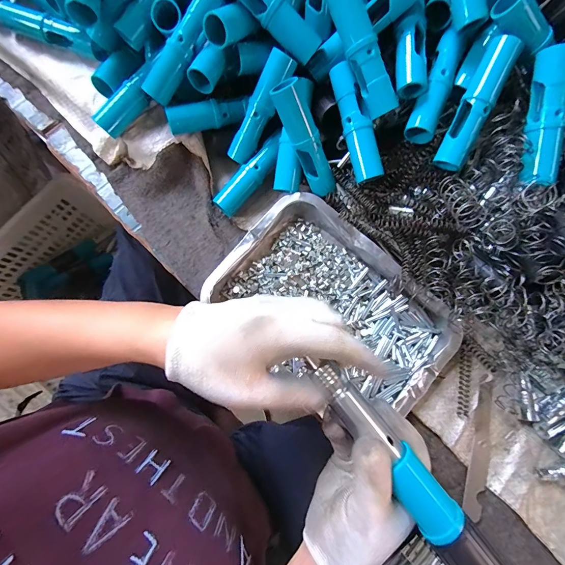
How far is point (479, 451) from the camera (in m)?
0.36
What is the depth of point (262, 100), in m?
0.35
